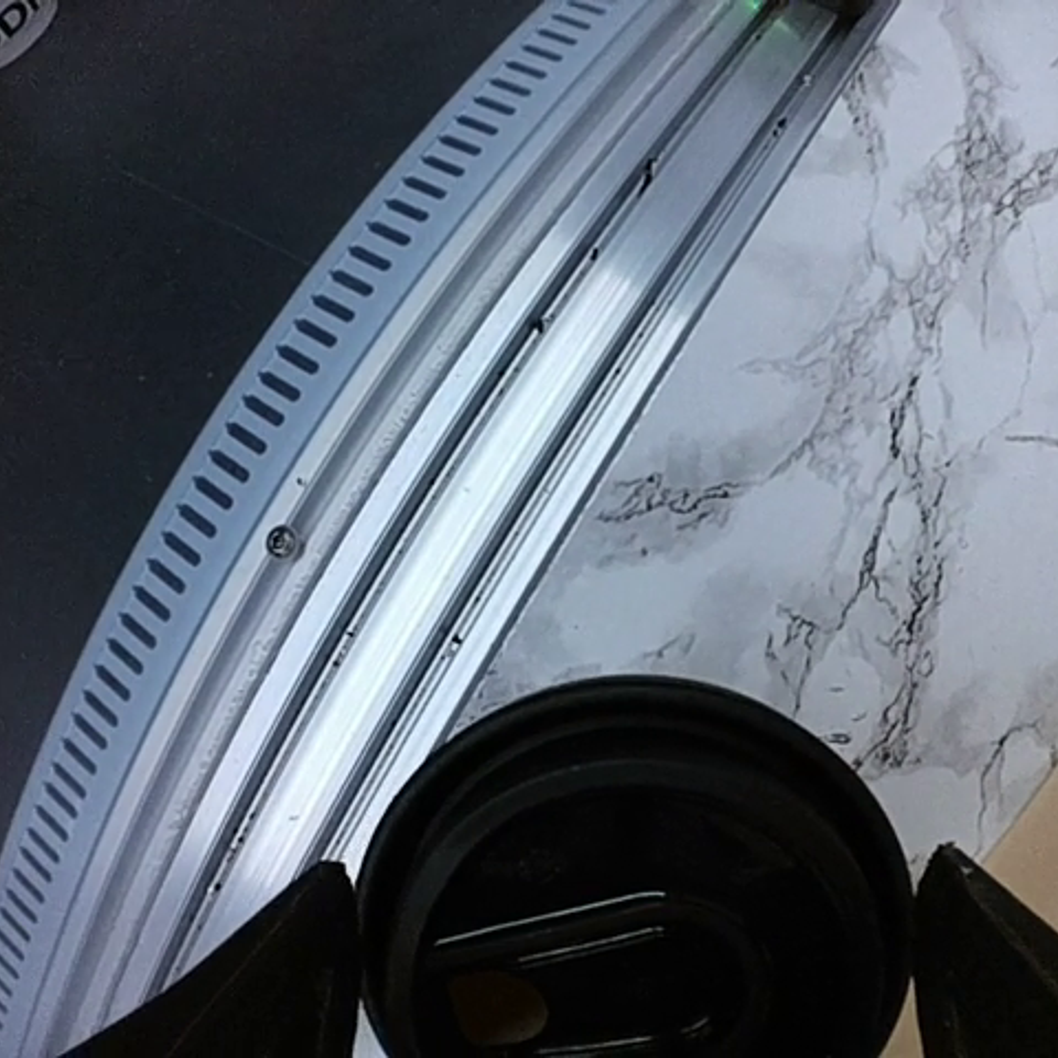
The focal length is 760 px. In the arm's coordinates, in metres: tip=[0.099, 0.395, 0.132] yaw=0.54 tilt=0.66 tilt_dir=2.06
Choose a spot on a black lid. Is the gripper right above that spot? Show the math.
Black lid: at (635, 869)
Going straight down, the gripper lands at: (638, 909)
Offset right in the image ≈ 0.001 m
Offset up in the image ≈ 0.007 m
Image right, in the arm's axes = (cos(yaw), sin(yaw)) = (cos(0.54), sin(0.54)) = (0.858, 0.514)
Image up, in the arm's axes = (-sin(yaw), cos(yaw)) = (-0.514, 0.858)
Move = offset right × image right + offset up × image up = 0.001 × (0.858, 0.514) + 0.007 × (-0.514, 0.858) = (-0.003, 0.007) m
Target = tip + move = (0.099, 0.395) + (-0.003, 0.007) = (0.096, 0.402) m
Length of the move = √((-0.003)² + 0.007²) = 0.008 m
Lined up (within 0.02 m)? 0.008 < 0.02, so yes
